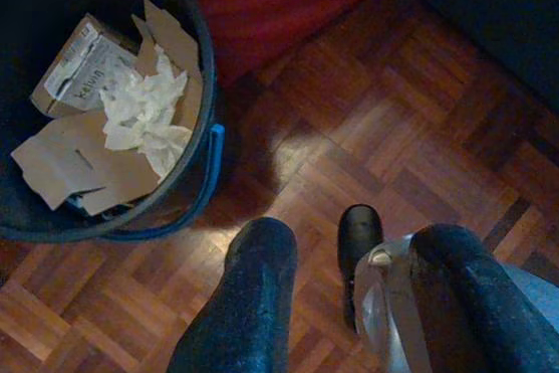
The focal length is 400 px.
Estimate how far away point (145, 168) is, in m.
0.498
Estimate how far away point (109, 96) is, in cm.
53.1
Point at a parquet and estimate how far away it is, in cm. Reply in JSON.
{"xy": [386, 112], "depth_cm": 63.9}
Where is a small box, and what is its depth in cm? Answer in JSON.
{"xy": [67, 89], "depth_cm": 49.2}
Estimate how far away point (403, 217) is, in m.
0.638
